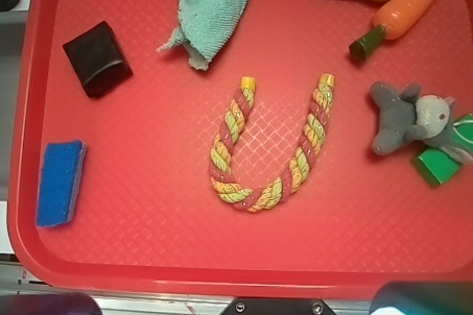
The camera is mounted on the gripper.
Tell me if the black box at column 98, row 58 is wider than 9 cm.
no
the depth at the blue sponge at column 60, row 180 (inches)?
11 in
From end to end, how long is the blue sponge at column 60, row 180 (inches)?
3 in
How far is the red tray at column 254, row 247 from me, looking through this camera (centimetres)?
27 cm
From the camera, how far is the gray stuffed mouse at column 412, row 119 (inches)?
10 in
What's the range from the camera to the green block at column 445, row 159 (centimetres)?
27 cm
